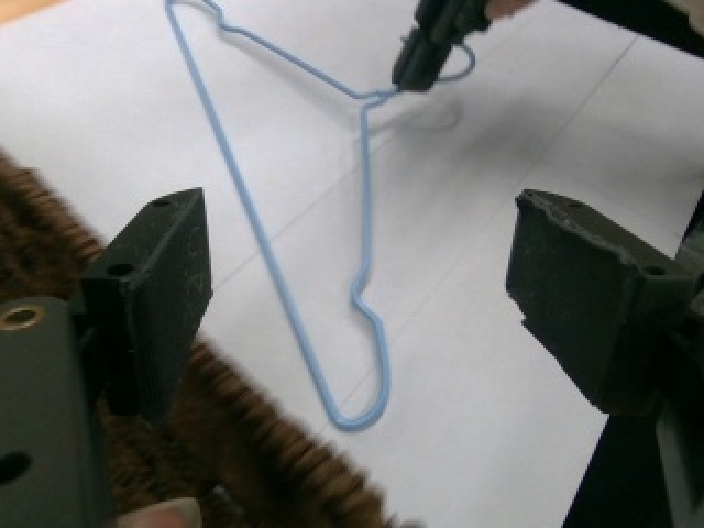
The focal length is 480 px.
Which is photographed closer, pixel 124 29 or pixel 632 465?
pixel 632 465

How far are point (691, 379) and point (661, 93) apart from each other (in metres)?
0.458

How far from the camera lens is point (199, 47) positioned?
37.9 cm

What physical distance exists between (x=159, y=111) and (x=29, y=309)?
0.293 m

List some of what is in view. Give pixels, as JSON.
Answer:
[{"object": "hanger", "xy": [271, 249]}]

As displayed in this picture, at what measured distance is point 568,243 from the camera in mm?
95

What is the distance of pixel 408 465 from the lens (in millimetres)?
218

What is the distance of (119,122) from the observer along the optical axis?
1.041 feet

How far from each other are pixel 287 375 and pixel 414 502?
0.266 feet

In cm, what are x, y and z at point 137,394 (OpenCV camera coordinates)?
(-3.7, 2.2, 8.0)

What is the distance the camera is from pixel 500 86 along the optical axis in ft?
1.333

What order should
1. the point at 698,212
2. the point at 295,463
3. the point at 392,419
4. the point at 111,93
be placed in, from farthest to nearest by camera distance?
the point at 698,212, the point at 111,93, the point at 392,419, the point at 295,463

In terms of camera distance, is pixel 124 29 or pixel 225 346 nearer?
pixel 225 346

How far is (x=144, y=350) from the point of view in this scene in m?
0.078

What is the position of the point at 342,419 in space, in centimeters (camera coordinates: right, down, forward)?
(-0.5, 7.3, 22.5)

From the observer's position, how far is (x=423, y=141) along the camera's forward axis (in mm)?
351

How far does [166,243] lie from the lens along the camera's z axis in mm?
86

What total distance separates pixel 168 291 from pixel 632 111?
44.4cm
